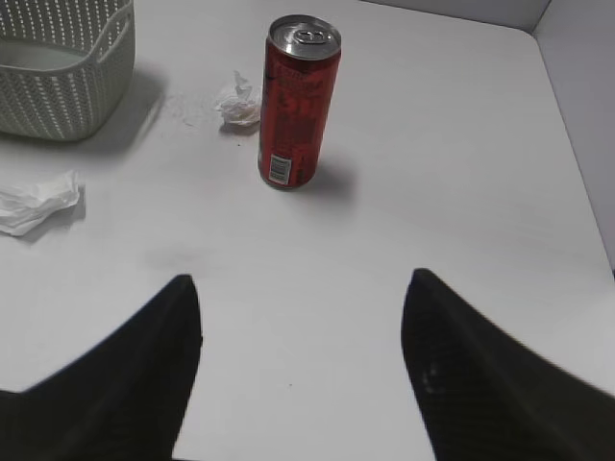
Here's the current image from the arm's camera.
What's the range from the camera to point x=482, y=36? Round it.
About 64 centimeters.
What's the range from the camera to point x=285, y=270? Round it.
About 39 centimeters.
What's the range from the camera to point x=120, y=24? Round it.
About 42 centimeters.
What's the range from the camera to point x=451, y=266? Round it.
About 42 centimeters.
What's the range from the camera to point x=274, y=376? Round it.
About 34 centimeters.
What's the range from the camera to point x=544, y=163? Round it.
About 51 centimeters.
How far from the camera would you say point x=59, y=388 is? Round it.
Looks like 7 centimeters.
